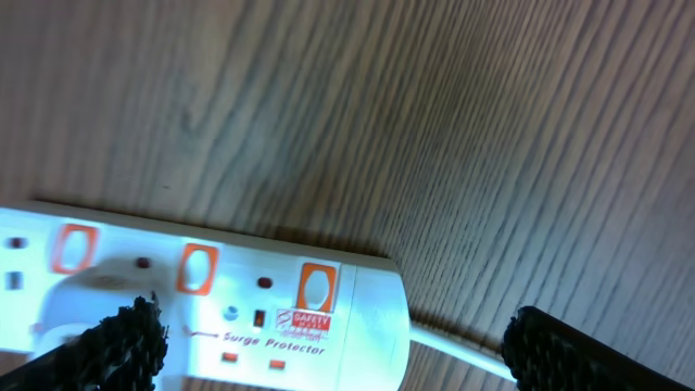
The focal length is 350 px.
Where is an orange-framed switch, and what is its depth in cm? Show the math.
Pixel: (71, 228)
Edge pixels: (55, 246), (93, 253)
Span in the image = sqrt((93 - 55)**2 + (253 - 246)**2) = 39 px
Physical span ~ 1.7 cm
Depth = focal length * physical span / span in the image = 350 * 1.7 / 39 = 15.3 cm
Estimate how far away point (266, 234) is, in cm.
17.8
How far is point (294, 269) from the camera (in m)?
0.159
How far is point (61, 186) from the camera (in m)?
0.172
